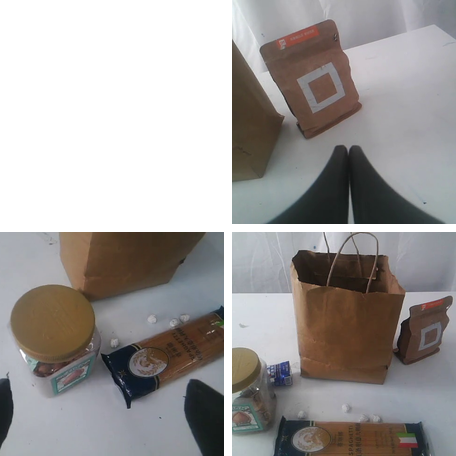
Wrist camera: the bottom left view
distance from fingertips to the spaghetti packet at pixel 173,355 (mm)	313
the jar at pixel 53,337 lateral displacement from the fingertips (mm; use signs: + is left)	49
lens-to-jar at pixel 53,337 distance (mm)	249
